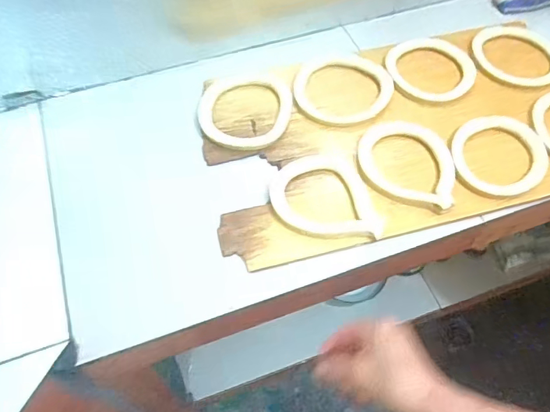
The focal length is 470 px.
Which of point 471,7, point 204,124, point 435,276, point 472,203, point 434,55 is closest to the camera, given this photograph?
point 472,203

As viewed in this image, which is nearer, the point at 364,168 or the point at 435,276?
the point at 364,168

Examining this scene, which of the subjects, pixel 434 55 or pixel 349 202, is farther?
pixel 434 55

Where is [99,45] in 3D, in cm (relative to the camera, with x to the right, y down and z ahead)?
(-33.7, -30.9, 89.8)

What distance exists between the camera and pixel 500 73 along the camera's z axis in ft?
2.885

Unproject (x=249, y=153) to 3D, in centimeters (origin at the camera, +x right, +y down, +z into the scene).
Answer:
(-4.2, -8.8, 78.3)

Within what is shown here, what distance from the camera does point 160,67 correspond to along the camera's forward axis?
93.5cm

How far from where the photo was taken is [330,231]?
688 millimetres

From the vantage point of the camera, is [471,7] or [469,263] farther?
[469,263]

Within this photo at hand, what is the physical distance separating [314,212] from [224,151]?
0.192 m

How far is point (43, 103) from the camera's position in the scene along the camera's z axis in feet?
2.889

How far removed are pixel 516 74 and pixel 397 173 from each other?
0.354 m

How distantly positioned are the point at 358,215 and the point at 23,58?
66.9cm

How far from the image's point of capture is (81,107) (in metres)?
0.870

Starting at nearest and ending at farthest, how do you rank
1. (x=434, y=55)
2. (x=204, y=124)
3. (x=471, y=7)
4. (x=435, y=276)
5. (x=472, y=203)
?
1. (x=472, y=203)
2. (x=204, y=124)
3. (x=434, y=55)
4. (x=471, y=7)
5. (x=435, y=276)

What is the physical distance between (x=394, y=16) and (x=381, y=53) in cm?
15.0

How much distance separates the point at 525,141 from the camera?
76.8 centimetres

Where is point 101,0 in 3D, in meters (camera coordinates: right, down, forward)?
(-0.329, -0.391, 0.887)

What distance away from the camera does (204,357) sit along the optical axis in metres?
1.008

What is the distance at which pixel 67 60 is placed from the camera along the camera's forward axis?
88.1 centimetres

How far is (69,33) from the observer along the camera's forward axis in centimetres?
87.1

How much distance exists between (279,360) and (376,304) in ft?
0.848

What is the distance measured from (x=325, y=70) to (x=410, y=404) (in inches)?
25.69
